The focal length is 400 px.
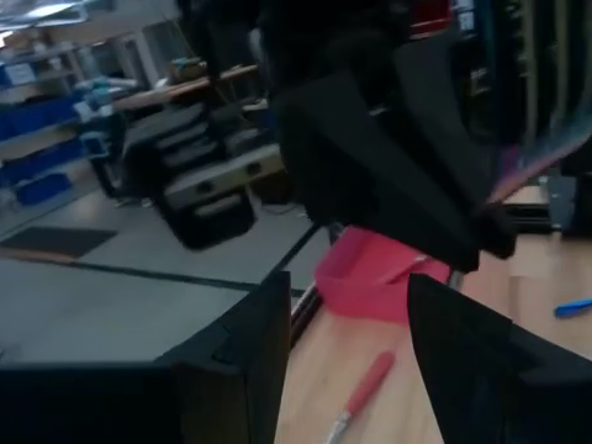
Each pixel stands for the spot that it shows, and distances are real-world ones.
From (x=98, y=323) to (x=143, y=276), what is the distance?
452 mm

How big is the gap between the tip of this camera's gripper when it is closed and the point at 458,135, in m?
0.059

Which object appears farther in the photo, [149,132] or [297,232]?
[297,232]

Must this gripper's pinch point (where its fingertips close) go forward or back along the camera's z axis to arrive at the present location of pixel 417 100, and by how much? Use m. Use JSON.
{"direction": "forward", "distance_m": 0.021}

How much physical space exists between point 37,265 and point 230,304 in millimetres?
1997

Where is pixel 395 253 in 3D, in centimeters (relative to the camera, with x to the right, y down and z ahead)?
(16.6, 5.2, 65.5)

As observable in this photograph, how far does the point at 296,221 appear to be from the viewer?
2.905m

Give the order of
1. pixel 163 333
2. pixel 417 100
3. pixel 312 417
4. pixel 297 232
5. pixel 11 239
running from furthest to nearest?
pixel 11 239 → pixel 297 232 → pixel 163 333 → pixel 312 417 → pixel 417 100

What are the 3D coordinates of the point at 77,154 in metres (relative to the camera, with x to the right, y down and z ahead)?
(-2.536, -0.783, 4.812)

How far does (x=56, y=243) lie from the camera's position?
3604mm

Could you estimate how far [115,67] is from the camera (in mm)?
4709

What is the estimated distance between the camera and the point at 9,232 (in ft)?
13.507

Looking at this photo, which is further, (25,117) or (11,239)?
(25,117)

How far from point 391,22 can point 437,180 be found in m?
0.079

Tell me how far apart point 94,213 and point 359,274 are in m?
4.089

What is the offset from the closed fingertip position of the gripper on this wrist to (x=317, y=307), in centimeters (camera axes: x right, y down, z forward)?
(1.5, 10.4, 46.8)

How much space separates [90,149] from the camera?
3937 millimetres

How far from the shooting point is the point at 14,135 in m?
4.508

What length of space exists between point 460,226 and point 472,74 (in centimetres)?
6.6

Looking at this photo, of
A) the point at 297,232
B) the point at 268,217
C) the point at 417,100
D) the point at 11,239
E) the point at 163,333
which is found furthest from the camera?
the point at 11,239

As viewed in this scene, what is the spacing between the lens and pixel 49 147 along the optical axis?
4.691 m

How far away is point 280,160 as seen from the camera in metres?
0.155

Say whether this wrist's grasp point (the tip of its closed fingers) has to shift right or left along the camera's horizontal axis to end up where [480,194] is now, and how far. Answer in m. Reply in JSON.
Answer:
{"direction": "right", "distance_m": 0.034}

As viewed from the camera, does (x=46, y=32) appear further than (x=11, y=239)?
Yes

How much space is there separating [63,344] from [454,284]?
89.40 inches

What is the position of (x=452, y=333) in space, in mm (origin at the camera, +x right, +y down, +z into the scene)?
(31, 22, 77)

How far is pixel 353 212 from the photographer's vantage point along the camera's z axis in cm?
14.6
